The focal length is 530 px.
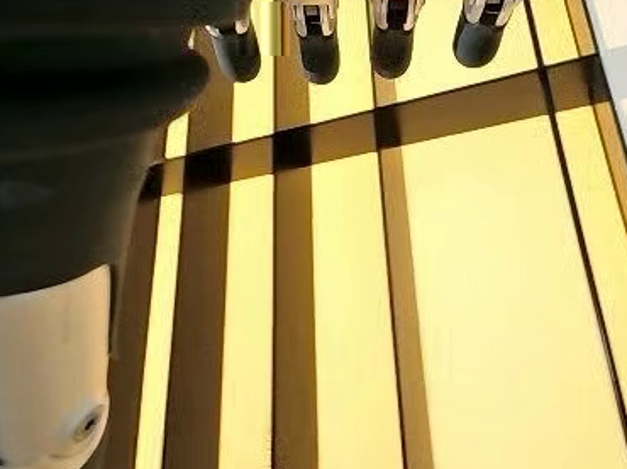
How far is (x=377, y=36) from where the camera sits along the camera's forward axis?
170 millimetres

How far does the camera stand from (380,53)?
0.18 metres

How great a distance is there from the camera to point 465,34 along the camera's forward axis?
0.510ft

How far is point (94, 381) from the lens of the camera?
0.282 feet

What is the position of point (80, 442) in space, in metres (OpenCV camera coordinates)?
(-0.037, 0.033, 0.088)

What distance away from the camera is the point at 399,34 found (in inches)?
6.57

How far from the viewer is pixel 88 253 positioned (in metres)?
0.07

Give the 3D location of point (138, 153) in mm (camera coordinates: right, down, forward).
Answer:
(-24, -11, 72)

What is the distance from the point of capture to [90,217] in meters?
0.07

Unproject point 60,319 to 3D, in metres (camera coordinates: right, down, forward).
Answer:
(-0.036, 0.012, 0.077)

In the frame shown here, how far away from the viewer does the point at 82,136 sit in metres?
0.06

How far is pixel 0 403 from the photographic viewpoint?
0.08m

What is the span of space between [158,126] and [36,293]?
28mm

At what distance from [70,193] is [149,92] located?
16 millimetres
